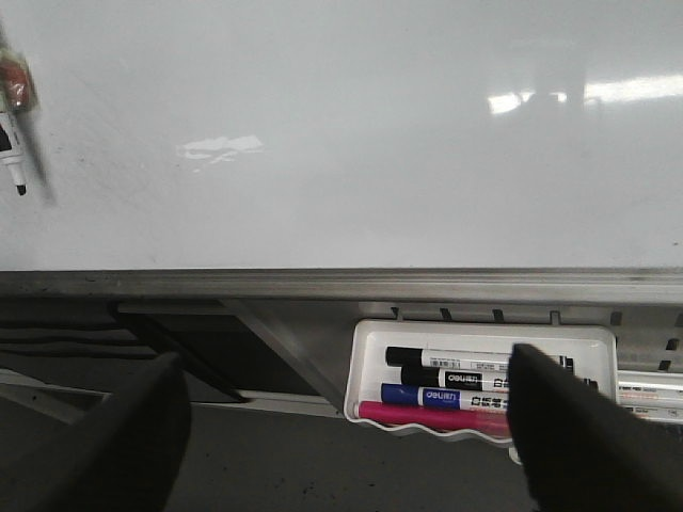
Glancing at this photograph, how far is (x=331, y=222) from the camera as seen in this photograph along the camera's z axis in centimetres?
30.4

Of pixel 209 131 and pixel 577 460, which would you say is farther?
pixel 209 131

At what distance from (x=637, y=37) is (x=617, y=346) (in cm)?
27.2

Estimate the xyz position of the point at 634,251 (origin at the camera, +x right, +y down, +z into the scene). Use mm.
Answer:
(138, 3, 252)

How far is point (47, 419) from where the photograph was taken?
125.4cm

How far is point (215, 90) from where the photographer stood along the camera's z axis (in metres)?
0.304

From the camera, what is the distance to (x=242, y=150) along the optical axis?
310 mm

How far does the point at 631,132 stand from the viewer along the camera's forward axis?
23.7 centimetres

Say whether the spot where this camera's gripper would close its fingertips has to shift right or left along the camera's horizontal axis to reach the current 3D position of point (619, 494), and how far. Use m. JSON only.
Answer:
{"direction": "right", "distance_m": 0.035}

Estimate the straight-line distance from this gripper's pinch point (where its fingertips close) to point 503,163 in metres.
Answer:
0.178

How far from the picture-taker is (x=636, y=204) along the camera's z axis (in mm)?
246

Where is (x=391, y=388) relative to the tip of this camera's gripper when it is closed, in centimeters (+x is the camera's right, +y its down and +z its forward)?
(3.6, 8.6, 31.0)

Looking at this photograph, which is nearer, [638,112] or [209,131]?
[638,112]

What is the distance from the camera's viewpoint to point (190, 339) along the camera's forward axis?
605 mm

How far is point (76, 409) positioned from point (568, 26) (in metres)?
1.386

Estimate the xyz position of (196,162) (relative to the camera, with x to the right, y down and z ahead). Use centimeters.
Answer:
(-9.2, -5.1, 32.4)

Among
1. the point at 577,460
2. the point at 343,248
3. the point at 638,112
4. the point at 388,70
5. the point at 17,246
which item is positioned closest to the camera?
the point at 577,460

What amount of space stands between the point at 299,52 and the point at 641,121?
0.169 metres

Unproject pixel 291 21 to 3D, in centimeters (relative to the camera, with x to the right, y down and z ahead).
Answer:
(-2.8, -11.7, 27.5)

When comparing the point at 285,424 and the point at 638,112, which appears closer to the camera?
the point at 638,112

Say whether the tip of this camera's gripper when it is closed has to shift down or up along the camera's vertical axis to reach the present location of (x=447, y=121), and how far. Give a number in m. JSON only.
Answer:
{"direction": "up", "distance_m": 0.094}

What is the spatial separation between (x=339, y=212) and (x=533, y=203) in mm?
104

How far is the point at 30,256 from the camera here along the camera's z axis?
0.405 metres

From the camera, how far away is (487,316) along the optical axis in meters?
0.415

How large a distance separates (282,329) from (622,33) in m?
0.381

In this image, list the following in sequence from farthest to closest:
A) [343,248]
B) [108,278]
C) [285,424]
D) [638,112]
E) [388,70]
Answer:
1. [285,424]
2. [108,278]
3. [343,248]
4. [388,70]
5. [638,112]

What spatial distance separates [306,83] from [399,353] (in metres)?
0.249
